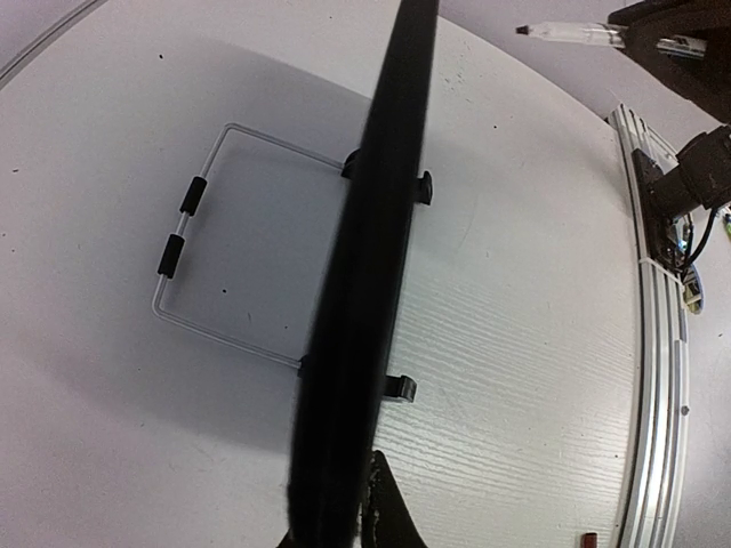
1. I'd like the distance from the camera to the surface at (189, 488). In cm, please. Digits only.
18.9
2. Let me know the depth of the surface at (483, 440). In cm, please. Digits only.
25.0
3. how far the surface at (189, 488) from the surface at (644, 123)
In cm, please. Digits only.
78.1
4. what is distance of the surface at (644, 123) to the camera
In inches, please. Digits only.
20.3
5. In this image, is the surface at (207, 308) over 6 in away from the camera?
yep
